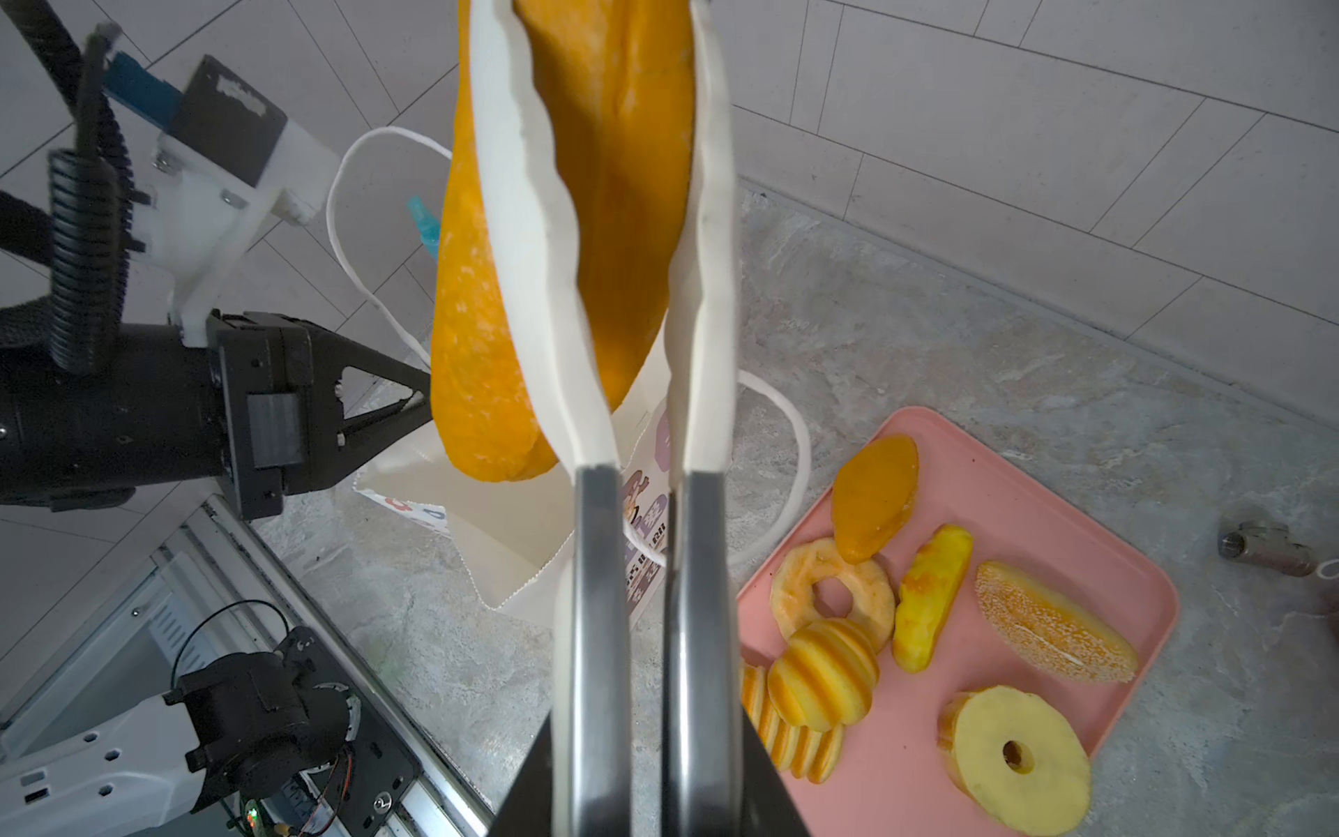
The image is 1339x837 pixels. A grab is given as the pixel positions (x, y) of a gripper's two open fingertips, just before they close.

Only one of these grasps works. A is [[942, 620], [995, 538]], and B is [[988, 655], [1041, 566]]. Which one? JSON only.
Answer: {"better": "B", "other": "slips"}

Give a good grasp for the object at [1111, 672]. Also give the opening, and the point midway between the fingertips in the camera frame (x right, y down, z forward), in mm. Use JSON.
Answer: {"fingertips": [[1001, 665], [1057, 579]], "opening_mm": 86, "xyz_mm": [314, 129, 382]}

